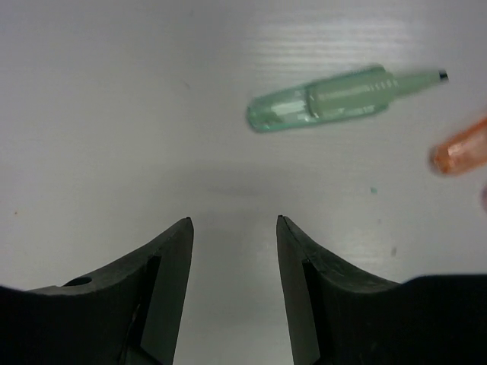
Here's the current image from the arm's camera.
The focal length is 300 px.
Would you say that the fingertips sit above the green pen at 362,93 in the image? no
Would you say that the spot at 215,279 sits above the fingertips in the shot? no
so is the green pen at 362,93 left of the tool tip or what no
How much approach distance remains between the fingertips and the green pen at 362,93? 8.0 cm
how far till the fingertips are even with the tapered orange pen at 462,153 5.2 cm
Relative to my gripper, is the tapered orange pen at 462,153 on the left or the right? right
